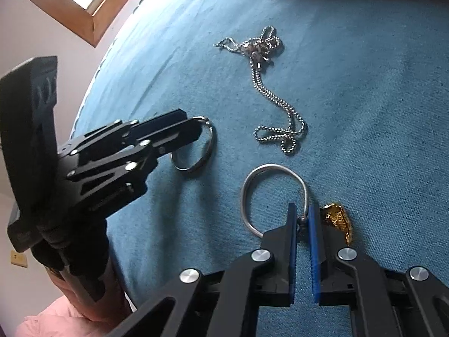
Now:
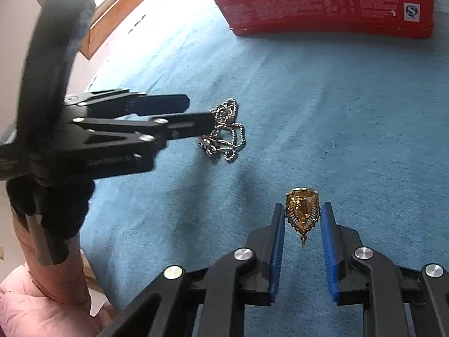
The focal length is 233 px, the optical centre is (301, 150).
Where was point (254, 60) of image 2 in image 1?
[300, 20]
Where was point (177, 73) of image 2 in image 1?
[196, 43]
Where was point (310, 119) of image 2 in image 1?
[396, 96]
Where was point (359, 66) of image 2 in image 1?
[440, 30]
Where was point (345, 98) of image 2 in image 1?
[434, 69]
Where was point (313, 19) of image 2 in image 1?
out of view
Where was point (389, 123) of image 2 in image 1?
out of view
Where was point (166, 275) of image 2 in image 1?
on the gripper
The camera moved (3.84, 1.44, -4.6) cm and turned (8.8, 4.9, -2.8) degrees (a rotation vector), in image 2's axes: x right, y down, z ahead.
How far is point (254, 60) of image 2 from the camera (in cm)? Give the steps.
Match in image 1: (300, 20)
Lens distortion: too large to triangulate
Depth by eye ≈ 23.3 cm
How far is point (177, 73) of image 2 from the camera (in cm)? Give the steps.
Match in image 1: (196, 43)
Lens distortion: too large to triangulate
Depth by eye ≈ 27.6 cm
